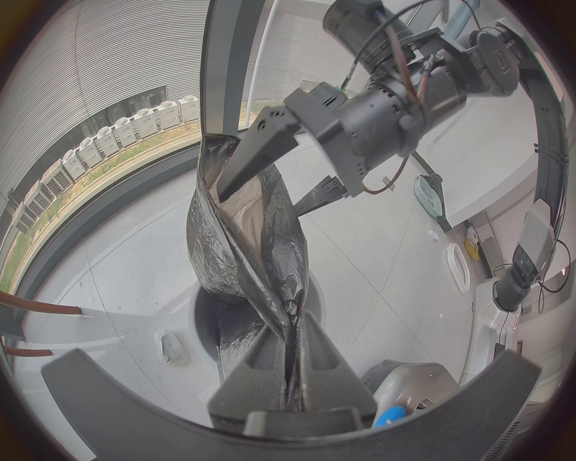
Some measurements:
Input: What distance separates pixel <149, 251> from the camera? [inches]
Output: About 15 inches
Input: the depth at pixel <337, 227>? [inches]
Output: About 26 inches
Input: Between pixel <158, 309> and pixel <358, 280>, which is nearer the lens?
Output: Pixel <158, 309>
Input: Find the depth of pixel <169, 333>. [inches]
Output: About 13 inches
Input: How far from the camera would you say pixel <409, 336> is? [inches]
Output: About 21 inches
